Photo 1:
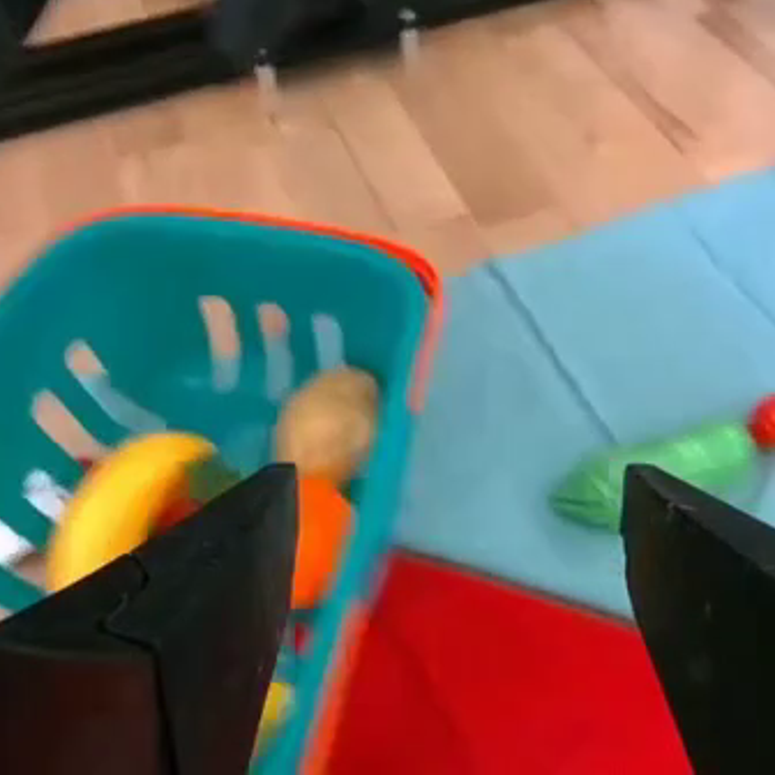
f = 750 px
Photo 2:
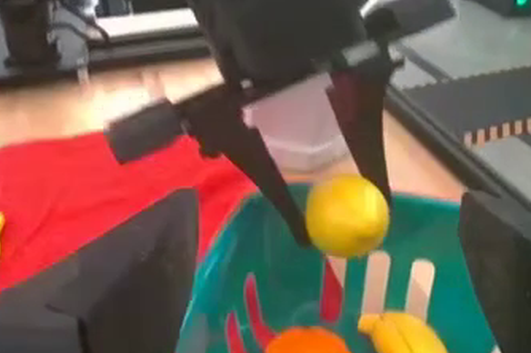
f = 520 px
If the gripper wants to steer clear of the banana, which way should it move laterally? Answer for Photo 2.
Left
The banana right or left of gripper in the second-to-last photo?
Left
